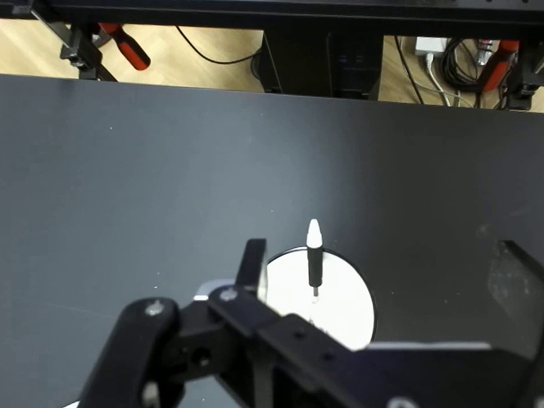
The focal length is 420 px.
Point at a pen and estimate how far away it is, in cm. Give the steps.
Pixel: (314, 266)
Edges: (313, 219), (317, 288)
Span in pixels = sqrt((317 - 313)**2 + (288 - 219)**2) = 69 px
Real span ~ 5.0 cm
Depth = focal length * real span / span in pixels = 420 * 5.0 / 69 = 30.4 cm
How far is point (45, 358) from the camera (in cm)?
38.7
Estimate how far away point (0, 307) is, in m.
0.406
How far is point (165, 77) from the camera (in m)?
1.403
